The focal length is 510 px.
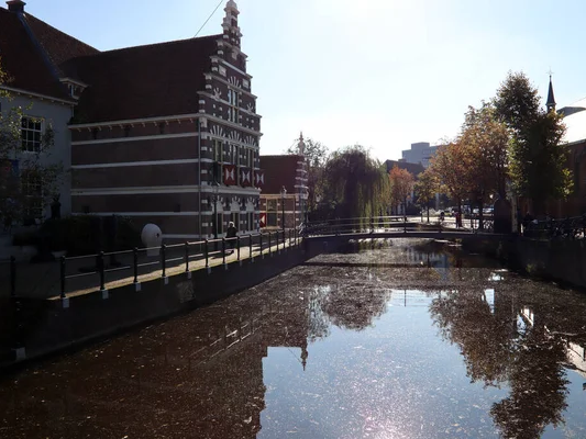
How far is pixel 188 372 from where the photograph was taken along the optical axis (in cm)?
944

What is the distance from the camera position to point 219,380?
29.7ft

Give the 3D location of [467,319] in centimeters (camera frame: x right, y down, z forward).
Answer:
(467, 269, 1359)

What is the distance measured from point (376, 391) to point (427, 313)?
6.79 m

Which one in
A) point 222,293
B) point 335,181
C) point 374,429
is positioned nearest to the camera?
point 374,429

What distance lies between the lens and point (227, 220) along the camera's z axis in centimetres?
2703

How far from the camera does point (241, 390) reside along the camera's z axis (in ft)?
28.1

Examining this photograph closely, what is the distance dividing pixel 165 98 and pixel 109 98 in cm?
370

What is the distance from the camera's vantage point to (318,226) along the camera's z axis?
33627mm

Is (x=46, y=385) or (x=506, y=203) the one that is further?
(x=506, y=203)

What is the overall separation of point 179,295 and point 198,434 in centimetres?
820

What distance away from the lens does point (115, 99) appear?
88.3 feet

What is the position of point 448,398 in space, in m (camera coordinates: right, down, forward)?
(2.44, 2.83, 8.01)

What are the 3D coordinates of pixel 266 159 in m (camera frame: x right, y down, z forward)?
(-2.38, -5.39, 45.68)

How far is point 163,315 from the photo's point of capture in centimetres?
1391

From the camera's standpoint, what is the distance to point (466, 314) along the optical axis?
14.3 metres

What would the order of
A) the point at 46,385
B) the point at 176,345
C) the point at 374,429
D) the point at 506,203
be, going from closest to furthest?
the point at 374,429 < the point at 46,385 < the point at 176,345 < the point at 506,203

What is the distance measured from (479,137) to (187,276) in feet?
97.5

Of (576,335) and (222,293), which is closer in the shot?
(576,335)

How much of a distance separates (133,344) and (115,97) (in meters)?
19.2

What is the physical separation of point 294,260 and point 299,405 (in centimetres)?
1934

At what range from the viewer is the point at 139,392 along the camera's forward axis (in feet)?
27.4

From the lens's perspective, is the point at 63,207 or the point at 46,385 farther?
the point at 63,207
